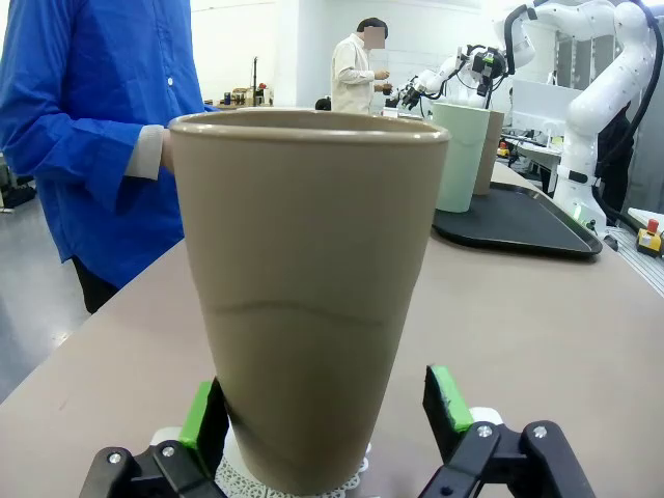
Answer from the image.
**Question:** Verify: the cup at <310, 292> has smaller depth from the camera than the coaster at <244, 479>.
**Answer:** Yes.

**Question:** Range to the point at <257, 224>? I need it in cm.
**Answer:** 8.5 centimetres.

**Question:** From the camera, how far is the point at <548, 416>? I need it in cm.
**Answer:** Roughly 19.3 centimetres.

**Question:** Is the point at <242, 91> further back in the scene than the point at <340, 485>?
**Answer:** Yes.

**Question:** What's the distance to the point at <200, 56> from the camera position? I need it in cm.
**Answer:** I'd say 437.9 centimetres.

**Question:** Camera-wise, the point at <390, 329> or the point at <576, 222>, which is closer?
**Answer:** It's the point at <390, 329>.

